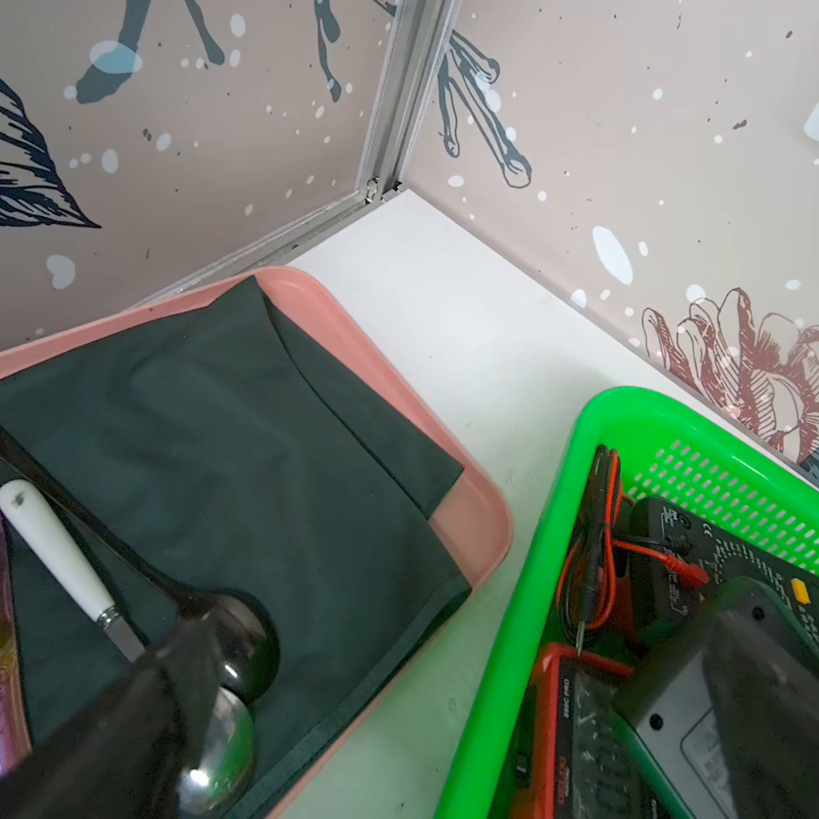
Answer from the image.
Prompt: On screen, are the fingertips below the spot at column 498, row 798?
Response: no

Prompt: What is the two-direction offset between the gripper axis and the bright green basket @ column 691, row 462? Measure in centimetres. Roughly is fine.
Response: 15 to the right and 14 down

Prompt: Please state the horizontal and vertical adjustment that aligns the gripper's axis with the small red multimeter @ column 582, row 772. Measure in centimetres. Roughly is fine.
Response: 5 to the right and 18 down

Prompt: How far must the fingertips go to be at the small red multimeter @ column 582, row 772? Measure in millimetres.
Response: 198

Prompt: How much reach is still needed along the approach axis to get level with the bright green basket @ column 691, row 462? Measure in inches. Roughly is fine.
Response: 9

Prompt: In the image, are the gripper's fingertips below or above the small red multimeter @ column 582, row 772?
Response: above

